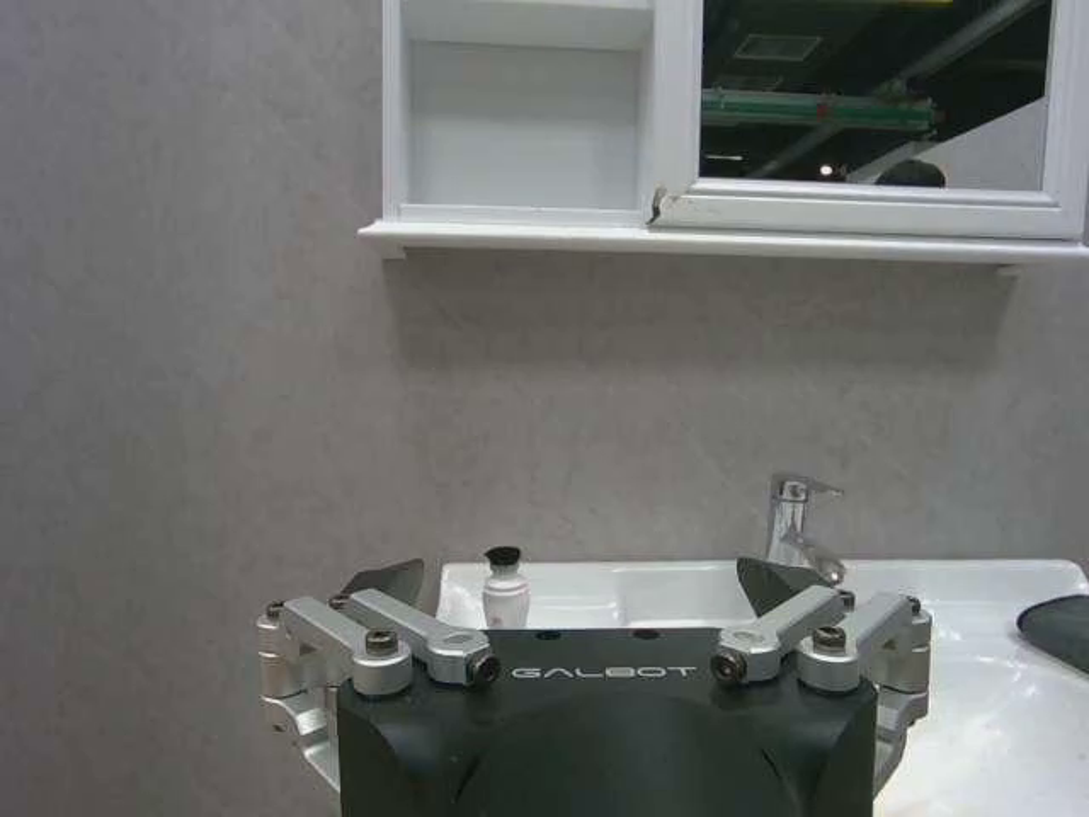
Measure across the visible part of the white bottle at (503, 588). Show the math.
Actual size ≈ 3.8 cm
Opposite edges: (484, 588), (528, 588)
Apparent size = 528 - 484 = 44 px
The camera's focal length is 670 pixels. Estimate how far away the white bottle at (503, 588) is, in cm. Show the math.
Distance from the camera = focal length · actual size / apparent size = 670 · 3.8 / 44 = 57.9 cm
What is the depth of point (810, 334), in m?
0.816
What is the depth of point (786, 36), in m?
0.703
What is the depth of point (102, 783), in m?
0.806
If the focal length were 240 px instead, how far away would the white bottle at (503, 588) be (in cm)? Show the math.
Distance from the camera = focal length · actual size / apparent size = 240 · 3.8 / 44 = 20.7 cm
